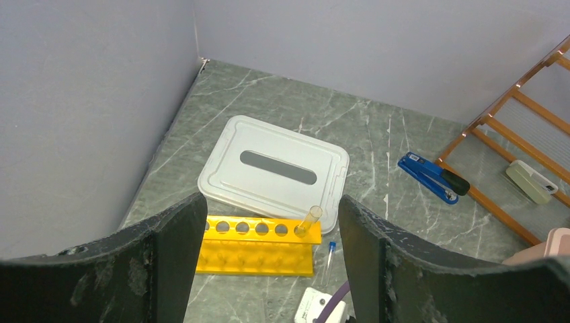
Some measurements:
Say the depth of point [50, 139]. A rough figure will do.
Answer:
14 in
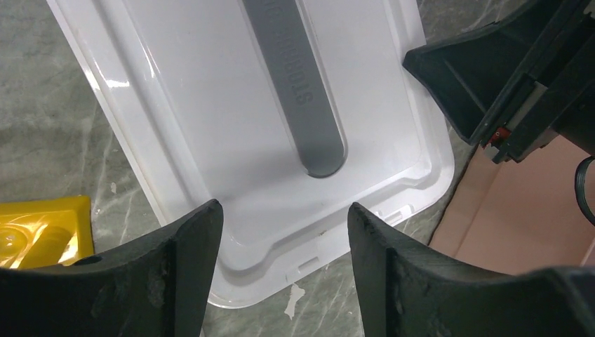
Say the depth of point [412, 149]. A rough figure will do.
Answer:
10 in
